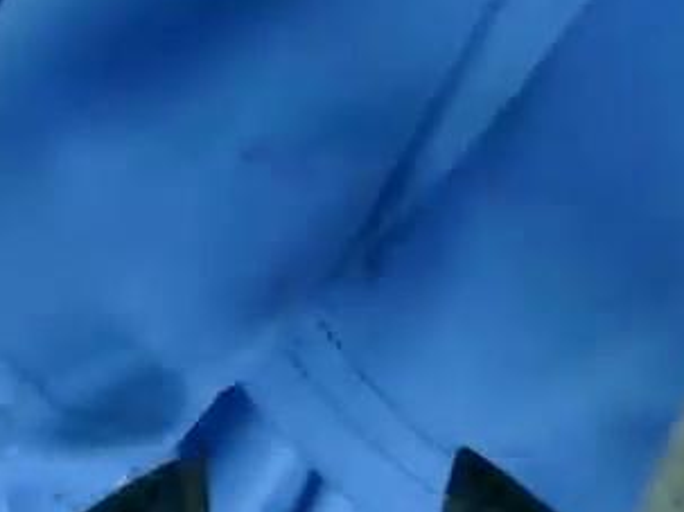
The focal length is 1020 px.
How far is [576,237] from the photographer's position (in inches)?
6.14

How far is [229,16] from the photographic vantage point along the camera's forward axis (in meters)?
0.132

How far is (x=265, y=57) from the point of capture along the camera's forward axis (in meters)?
0.133

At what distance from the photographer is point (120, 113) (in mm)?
132

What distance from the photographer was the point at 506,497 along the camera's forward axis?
11.9 cm

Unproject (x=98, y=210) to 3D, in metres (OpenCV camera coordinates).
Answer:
(-0.032, -0.006, 0.134)

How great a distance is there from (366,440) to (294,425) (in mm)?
11

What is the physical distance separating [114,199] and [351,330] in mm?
42

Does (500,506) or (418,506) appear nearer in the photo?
(500,506)

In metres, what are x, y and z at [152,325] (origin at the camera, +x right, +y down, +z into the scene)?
(-0.027, 0.010, 0.142)

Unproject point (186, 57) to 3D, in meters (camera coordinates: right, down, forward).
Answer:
(-0.020, -0.026, 0.132)

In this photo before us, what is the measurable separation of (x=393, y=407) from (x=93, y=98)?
0.210ft

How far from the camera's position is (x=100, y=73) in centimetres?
13.0

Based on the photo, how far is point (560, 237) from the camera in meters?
0.155

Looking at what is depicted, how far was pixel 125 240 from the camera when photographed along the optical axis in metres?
0.136

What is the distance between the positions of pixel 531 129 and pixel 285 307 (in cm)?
4.3

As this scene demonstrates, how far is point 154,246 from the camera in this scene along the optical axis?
137 millimetres

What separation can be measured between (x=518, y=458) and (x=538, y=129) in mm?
52
